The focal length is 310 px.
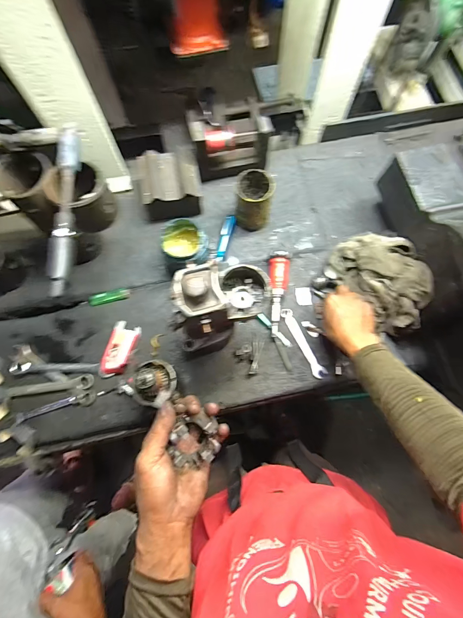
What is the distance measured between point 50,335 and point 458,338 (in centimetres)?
78.7

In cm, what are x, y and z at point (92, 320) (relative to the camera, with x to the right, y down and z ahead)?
(-30.7, 2.6, 67.6)

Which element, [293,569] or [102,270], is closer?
[293,569]

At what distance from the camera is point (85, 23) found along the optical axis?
2.552 feet

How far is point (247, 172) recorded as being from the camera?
24.52 inches

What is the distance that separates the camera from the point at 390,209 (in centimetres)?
66.0

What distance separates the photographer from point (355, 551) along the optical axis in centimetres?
30.2

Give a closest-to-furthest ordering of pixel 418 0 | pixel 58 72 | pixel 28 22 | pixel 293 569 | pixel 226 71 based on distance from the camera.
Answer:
1. pixel 293 569
2. pixel 28 22
3. pixel 58 72
4. pixel 418 0
5. pixel 226 71

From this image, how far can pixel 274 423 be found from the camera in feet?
4.595

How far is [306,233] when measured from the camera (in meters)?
0.713

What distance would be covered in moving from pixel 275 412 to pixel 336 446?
372mm

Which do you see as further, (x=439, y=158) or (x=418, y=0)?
(x=418, y=0)

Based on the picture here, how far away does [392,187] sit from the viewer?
63.7cm

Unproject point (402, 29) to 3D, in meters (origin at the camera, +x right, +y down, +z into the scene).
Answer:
(0.458, -0.748, 0.818)

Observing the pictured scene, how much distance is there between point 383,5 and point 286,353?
740 millimetres

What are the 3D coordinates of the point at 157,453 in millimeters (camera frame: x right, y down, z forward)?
(-81, 158, 334)

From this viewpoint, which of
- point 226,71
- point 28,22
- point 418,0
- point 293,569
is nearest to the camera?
point 293,569

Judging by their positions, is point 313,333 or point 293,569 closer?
point 293,569

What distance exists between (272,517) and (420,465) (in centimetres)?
19.6

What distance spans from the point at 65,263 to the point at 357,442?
144.3cm

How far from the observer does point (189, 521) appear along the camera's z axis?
336 mm

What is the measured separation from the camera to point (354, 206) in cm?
74.5

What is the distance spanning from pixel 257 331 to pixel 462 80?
123.4cm
